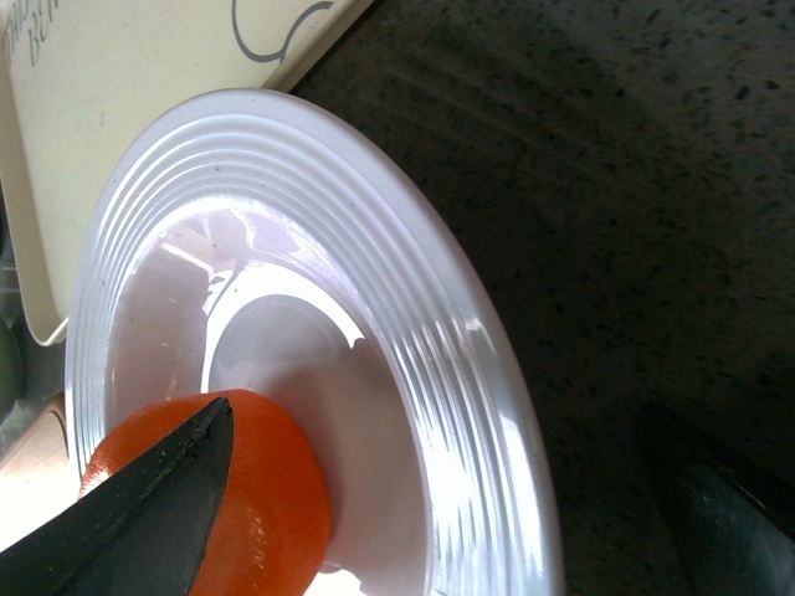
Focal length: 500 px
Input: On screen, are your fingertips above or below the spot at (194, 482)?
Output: Above.
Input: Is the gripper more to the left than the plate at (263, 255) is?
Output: Nope.
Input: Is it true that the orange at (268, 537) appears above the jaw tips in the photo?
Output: Nope.
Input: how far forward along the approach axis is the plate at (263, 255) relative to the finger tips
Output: 6.3 cm.
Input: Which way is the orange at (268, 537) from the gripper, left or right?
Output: Left.
